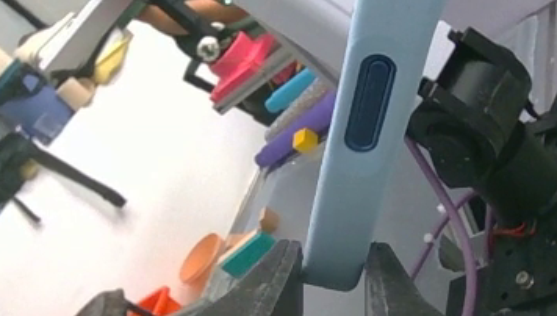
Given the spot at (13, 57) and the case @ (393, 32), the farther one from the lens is the spot at (13, 57).
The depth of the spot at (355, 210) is 122 millimetres.
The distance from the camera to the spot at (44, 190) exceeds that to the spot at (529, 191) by 2197 millimetres.
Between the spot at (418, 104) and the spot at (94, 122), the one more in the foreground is the spot at (418, 104).
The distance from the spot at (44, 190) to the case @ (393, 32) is 2727 millimetres.
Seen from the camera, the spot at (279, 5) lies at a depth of 456 millimetres.
